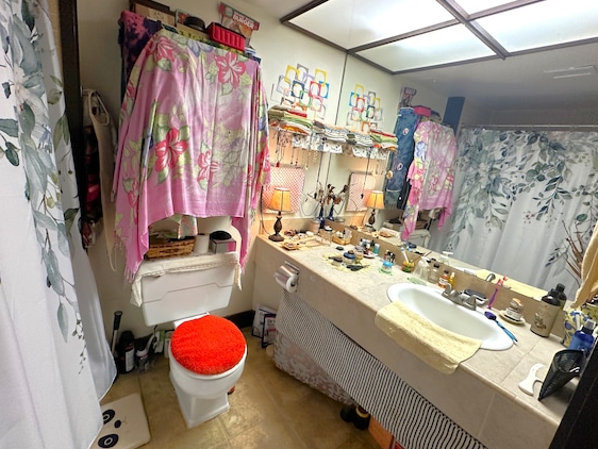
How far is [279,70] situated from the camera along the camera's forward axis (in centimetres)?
161

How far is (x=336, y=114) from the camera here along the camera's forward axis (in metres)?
1.90

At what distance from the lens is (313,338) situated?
1.52 meters

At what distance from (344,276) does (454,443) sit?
0.76 metres

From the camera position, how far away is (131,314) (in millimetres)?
1581

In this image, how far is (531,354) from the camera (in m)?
1.03

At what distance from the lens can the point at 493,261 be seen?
1338 millimetres

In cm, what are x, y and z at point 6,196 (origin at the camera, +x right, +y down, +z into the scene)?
(-72, -7, 58)

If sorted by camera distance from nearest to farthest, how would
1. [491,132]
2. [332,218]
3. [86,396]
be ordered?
[86,396], [491,132], [332,218]

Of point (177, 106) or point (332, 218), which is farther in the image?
point (332, 218)

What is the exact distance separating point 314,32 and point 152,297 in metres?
1.89

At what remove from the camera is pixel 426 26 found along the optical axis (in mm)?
1314

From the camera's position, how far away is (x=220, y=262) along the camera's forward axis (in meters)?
1.53

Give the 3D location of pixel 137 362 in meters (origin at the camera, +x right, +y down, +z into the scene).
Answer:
(-1.05, 0.89, 1.61)

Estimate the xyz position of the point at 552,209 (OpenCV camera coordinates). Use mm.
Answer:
(1073, -70, 1150)

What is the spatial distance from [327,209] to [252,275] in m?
0.81

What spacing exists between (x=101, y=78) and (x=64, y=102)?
289 mm

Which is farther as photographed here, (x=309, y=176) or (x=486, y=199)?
(x=309, y=176)

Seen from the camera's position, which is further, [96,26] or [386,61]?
[386,61]

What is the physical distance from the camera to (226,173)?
1.38 m

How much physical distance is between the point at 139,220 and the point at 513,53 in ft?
6.12

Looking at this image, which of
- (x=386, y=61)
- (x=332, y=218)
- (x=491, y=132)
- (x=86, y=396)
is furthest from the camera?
(x=332, y=218)

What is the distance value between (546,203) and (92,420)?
2.20 m
